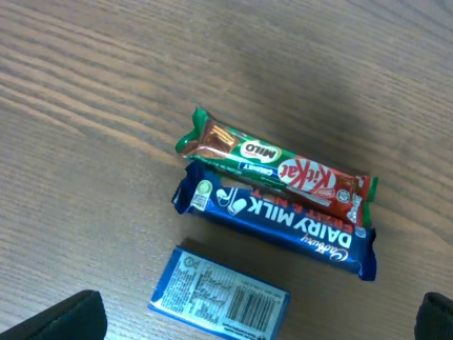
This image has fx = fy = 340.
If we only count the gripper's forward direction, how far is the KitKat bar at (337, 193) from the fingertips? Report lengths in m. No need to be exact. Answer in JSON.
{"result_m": 0.14}
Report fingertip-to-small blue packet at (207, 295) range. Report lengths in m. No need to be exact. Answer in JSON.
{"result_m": 0.11}
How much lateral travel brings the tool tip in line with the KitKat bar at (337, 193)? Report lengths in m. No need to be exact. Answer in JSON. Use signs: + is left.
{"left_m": -0.05}
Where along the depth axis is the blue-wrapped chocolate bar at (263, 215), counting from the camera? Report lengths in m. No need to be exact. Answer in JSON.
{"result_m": 0.22}
